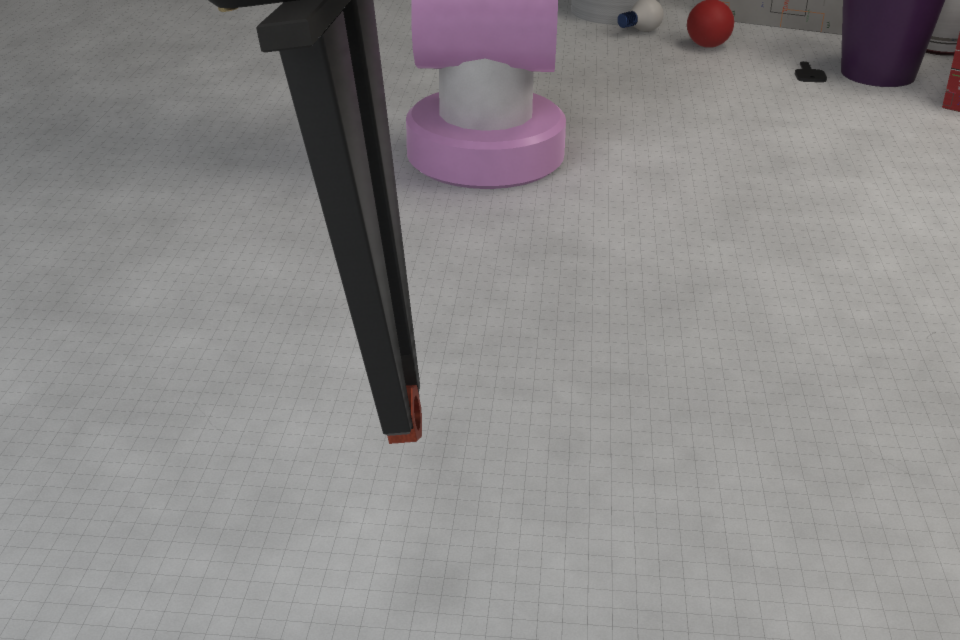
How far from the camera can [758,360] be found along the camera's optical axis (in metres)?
0.62

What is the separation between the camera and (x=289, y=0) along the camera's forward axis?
0.873 feet

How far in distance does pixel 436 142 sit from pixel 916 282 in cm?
32.3

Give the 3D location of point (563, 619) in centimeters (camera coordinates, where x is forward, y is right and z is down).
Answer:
(45.6, 3.3, 11.9)

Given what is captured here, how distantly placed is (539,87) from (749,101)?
0.570ft

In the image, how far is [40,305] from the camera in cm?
65.8

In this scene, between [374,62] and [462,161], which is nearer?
[374,62]

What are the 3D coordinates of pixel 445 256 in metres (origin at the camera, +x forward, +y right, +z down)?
(0.712, -0.021, -0.039)

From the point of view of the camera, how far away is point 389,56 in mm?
1029

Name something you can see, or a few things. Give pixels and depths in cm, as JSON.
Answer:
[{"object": "key", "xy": [809, 73], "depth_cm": 99.3}, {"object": "bulb", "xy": [642, 16], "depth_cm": 107.5}]

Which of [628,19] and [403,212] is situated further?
[628,19]

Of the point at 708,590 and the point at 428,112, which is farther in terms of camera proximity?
the point at 428,112

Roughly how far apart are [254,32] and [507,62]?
1.321 ft

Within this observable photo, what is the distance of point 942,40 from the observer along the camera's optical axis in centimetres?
103.5

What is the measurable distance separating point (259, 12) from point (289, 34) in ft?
3.10

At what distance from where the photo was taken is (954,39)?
103.3 centimetres

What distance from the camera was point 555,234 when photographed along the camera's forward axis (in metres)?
0.74

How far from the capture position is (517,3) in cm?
73.9
